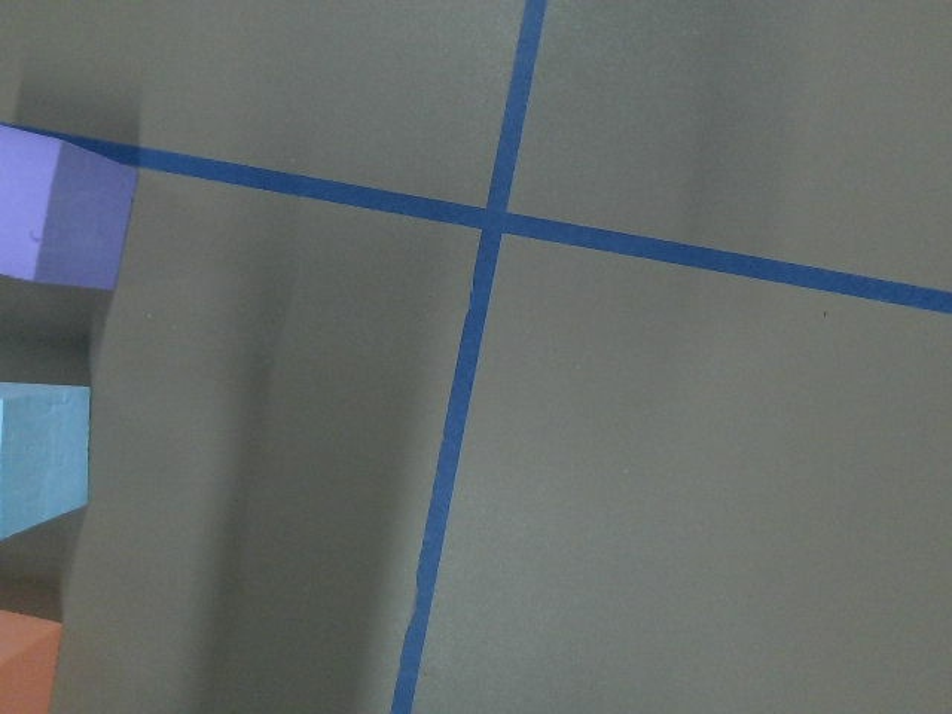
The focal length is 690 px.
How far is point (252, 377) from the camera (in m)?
0.344
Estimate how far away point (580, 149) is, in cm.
33.5
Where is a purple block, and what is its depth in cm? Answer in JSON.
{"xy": [64, 194], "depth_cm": 29.1}
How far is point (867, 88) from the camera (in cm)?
33.0
